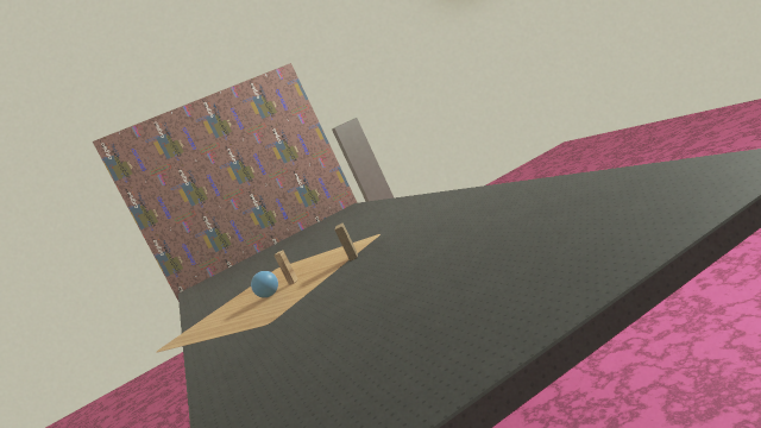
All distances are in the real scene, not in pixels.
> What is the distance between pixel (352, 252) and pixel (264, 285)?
194 mm.
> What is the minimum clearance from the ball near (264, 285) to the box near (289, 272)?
18 mm.
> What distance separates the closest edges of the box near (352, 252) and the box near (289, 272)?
127 mm.
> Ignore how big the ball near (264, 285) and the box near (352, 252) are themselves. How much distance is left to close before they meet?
158 mm.
